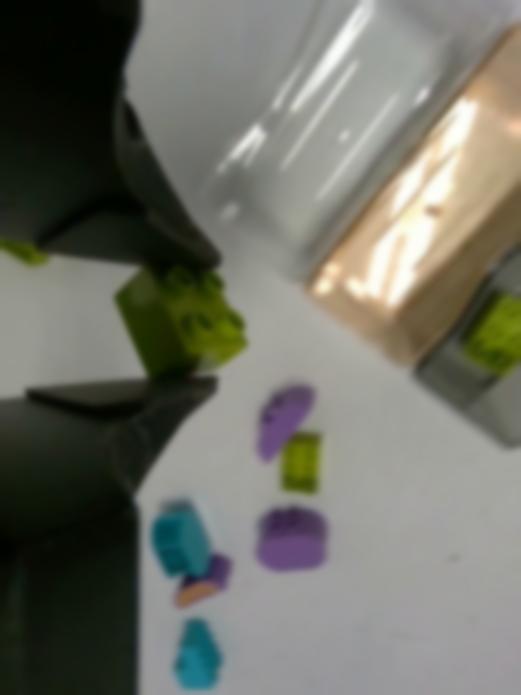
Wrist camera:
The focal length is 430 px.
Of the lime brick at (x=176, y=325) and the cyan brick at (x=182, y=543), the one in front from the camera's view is the lime brick.
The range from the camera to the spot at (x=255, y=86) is 28 centimetres.
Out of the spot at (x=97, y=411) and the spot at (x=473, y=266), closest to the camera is the spot at (x=97, y=411).
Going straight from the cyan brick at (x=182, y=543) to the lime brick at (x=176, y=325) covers 31 centimetres.
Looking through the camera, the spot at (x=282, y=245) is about 31 centimetres away.
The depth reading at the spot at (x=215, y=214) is 31 centimetres.
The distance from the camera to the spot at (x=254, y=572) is 42 centimetres.
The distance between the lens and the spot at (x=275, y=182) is 30 centimetres.
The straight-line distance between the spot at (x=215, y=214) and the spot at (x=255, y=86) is 9 centimetres.
